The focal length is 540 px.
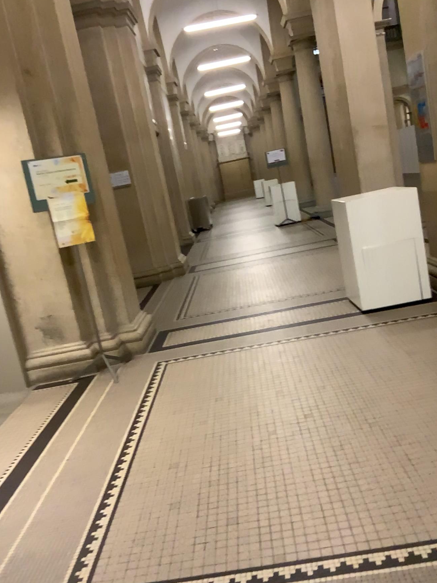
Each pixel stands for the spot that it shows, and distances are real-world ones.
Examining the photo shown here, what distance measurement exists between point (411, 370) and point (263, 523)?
1607 millimetres

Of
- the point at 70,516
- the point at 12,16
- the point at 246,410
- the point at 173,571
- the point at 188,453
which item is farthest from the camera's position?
the point at 12,16

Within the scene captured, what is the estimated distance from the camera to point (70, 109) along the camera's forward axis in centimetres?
454

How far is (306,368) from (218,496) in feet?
4.86

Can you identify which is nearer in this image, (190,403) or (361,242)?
(190,403)

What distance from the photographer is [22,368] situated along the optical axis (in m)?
4.57

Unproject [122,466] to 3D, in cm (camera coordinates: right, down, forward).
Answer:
(-51, 93, 289)

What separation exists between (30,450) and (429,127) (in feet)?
13.1

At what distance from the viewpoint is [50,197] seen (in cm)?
427

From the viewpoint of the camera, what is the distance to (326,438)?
276 cm

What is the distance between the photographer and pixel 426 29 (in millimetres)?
4438

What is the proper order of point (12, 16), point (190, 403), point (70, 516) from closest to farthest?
point (70, 516) < point (190, 403) < point (12, 16)

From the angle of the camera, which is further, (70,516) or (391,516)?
(70,516)

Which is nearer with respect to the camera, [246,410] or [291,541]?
[291,541]

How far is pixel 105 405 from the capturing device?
12.4 feet

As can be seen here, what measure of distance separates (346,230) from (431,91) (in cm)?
132

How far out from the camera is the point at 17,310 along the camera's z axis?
14.9 ft

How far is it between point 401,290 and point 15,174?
3.41 metres

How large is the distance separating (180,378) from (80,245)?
59.7 inches

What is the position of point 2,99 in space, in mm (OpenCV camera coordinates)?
(-1728, -1536, 4277)

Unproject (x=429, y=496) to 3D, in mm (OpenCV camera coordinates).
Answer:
(844, 819, 2169)

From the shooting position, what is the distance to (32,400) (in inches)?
167

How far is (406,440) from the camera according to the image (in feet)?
8.47
